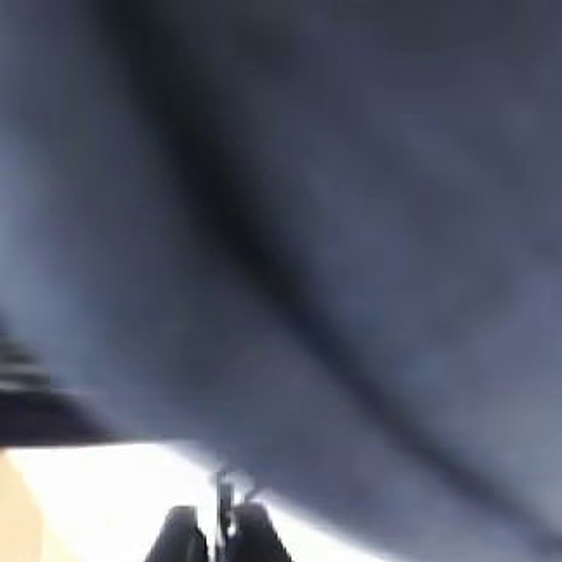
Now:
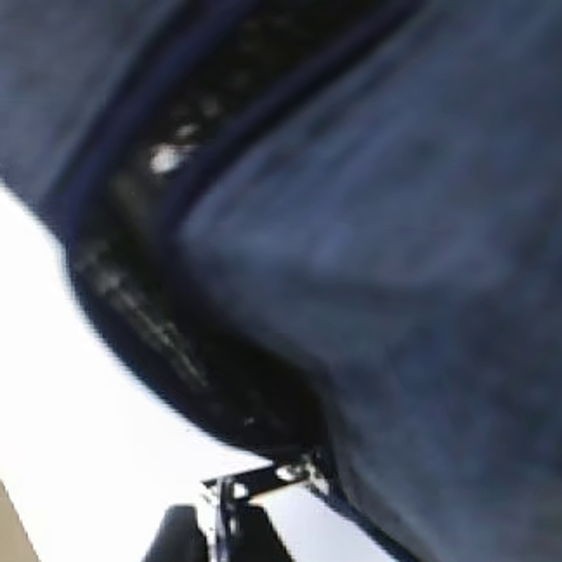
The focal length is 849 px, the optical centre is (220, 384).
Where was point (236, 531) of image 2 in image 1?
on the gripper
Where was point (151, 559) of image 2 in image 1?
on the gripper
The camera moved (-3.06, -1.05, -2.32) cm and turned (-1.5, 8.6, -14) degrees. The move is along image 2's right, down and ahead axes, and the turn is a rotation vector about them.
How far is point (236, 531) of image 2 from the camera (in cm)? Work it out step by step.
In image 1: it moves with the camera, so can't triangulate
Estimated depth ≈ 10.9 cm
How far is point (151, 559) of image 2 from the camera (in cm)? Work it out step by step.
In image 1: it moves with the camera, so can't triangulate
Estimated depth ≈ 10.2 cm
